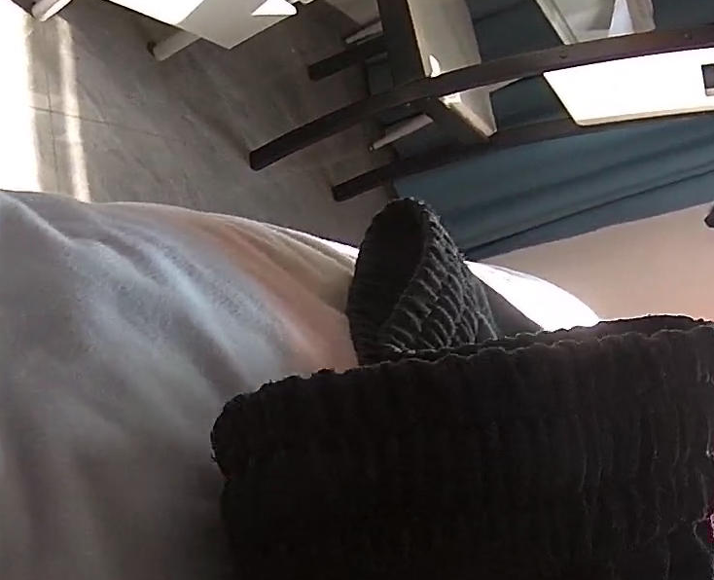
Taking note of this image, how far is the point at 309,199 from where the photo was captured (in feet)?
5.444

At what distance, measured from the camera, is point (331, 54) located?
76.29 inches

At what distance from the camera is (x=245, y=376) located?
21.4cm

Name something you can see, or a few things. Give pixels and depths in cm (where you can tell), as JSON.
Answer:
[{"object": "black ribbed knit garment", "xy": [472, 485]}, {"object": "dark-legged chair", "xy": [404, 87], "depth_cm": 132.5}]

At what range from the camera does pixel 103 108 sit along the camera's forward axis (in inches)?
45.22

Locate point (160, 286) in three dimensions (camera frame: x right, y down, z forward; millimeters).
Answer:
(-57, -2, 209)

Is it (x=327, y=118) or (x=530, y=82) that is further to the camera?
(x=530, y=82)

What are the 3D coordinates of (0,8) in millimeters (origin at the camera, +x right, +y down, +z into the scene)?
(-557, -470, 992)

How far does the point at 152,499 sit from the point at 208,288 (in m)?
0.085

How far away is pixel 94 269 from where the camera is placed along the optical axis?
192mm

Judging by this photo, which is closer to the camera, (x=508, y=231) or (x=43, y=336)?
(x=43, y=336)

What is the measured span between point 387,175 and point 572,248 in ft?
1.779

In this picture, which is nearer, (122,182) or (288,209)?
(122,182)

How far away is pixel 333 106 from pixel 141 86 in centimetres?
72.3

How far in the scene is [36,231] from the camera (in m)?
0.186

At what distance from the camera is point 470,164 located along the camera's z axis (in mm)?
1930

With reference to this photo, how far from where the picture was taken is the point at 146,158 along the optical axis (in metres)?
1.215

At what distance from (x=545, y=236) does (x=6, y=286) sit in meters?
1.806
